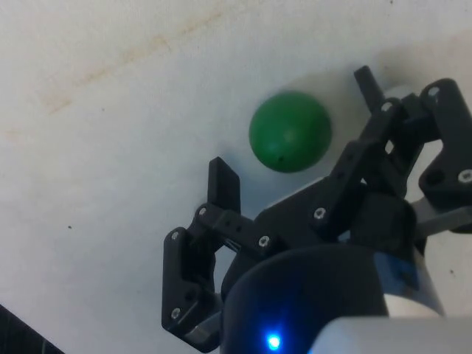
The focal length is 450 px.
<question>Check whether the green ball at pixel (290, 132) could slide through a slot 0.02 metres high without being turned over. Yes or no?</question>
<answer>No.</answer>
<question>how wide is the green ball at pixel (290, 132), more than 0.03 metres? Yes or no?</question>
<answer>Yes.</answer>
